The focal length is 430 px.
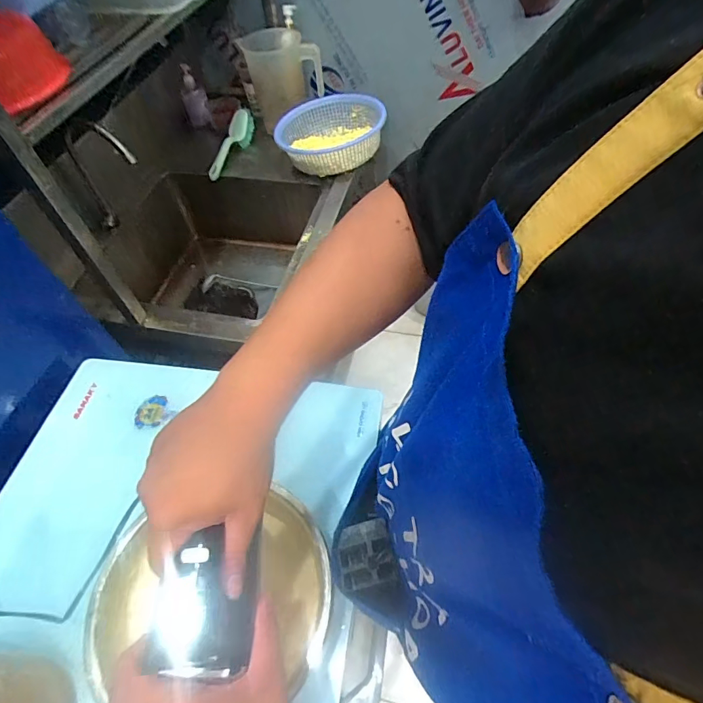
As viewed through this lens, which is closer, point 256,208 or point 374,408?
point 374,408

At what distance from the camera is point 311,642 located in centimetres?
45.5

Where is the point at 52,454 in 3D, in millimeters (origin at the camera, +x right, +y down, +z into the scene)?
(-464, 160, 675)

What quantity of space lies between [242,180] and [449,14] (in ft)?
2.576

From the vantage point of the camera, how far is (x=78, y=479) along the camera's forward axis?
636 millimetres

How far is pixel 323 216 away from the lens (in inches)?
41.51

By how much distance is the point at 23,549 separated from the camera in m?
0.585

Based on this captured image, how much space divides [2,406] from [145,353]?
24.9 cm

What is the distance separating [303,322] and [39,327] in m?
0.655

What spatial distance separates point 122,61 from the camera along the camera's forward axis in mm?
775

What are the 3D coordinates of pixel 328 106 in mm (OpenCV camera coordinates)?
(-61, -667, 1175)

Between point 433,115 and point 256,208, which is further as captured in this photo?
point 433,115

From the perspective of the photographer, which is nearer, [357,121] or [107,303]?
[107,303]

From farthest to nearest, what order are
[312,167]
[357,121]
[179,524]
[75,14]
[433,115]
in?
[433,115]
[357,121]
[312,167]
[75,14]
[179,524]

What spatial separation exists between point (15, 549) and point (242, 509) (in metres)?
0.487

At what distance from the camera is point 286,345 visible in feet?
1.126

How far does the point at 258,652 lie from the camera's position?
0.328m

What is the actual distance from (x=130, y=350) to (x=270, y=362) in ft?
2.269

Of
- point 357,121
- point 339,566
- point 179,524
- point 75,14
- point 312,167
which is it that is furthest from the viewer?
point 357,121

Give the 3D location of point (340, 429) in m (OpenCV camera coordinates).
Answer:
(-0.016, 0.117, 0.653)

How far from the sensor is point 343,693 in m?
0.495

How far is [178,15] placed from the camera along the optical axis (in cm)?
88.7

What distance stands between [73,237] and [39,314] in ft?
0.482
